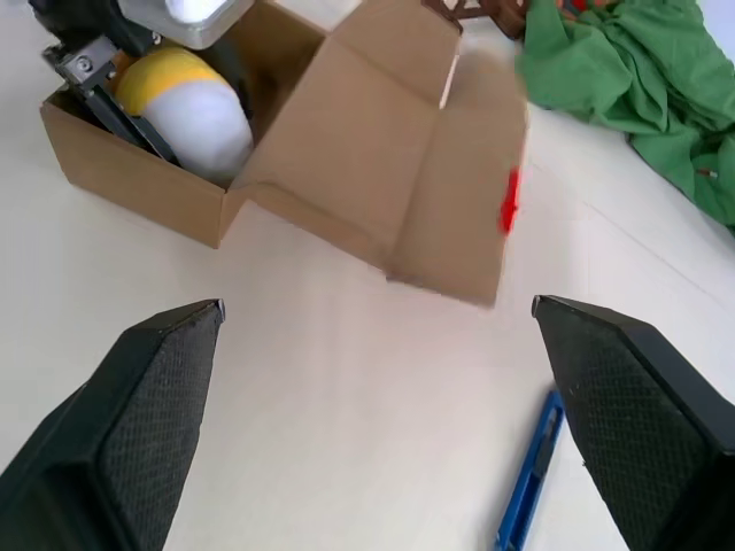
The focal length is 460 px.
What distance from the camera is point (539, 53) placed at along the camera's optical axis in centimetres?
43.6

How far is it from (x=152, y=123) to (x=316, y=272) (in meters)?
0.116

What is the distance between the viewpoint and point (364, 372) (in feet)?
0.834

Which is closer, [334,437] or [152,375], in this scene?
[152,375]

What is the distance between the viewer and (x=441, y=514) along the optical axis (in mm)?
235

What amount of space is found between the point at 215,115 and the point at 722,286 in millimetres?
467

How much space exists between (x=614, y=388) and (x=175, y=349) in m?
0.073

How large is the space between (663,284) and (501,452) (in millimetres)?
242

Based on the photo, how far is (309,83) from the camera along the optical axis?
9.67 inches

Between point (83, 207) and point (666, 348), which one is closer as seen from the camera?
point (666, 348)

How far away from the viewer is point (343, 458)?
9.10 inches

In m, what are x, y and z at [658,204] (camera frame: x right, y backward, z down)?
(0.295, -0.441, -0.067)

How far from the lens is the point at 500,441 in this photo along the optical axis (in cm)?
26.4

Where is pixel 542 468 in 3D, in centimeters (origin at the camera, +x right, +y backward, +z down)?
(10.5, -25.7, 11.3)

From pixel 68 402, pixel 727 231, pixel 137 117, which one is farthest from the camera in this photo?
pixel 727 231

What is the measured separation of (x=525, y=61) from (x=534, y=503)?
15.51 inches

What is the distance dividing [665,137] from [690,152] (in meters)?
0.054

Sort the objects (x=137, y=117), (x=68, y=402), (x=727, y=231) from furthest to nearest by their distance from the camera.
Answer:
(x=727, y=231)
(x=137, y=117)
(x=68, y=402)

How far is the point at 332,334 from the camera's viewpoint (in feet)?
0.842

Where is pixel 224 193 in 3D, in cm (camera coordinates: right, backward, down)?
(-6.2, -20.6, -3.6)

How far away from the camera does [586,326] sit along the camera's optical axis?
0.083 metres

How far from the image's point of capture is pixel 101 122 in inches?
7.90

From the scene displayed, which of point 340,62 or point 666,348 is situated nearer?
point 666,348
